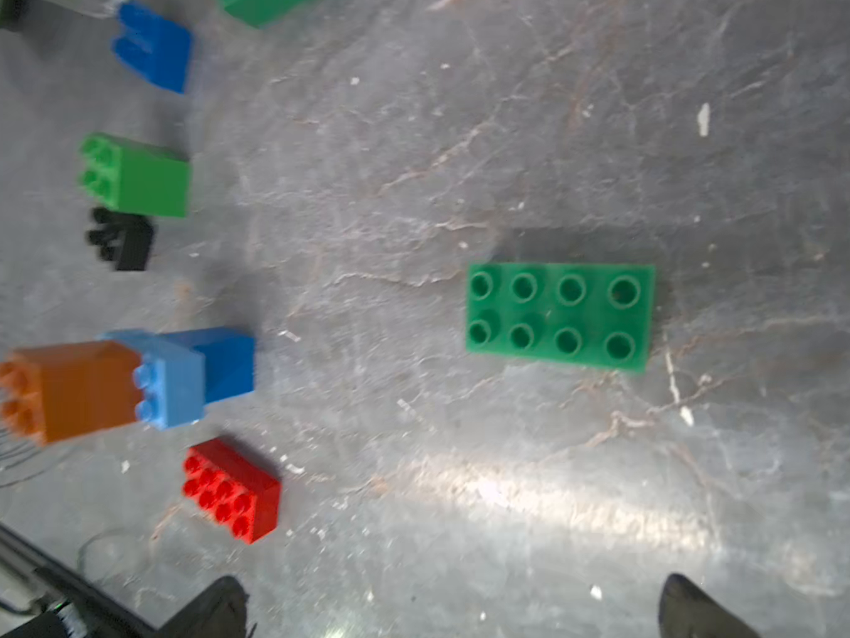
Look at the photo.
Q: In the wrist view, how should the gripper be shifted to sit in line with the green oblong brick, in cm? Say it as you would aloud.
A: Four centimetres to the right; three centimetres up
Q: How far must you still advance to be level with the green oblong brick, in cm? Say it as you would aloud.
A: Seven centimetres
